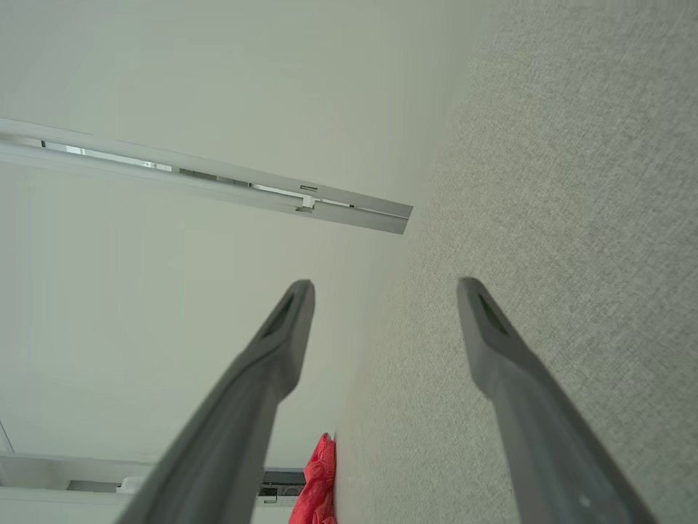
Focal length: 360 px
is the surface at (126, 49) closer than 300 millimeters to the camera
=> no
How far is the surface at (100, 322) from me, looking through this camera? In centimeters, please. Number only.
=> 90.5
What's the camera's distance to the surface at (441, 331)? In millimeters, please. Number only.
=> 286
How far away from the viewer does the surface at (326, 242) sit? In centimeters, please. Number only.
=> 82.6
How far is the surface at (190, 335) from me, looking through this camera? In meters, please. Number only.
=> 0.944
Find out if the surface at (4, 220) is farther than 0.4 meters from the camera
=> yes
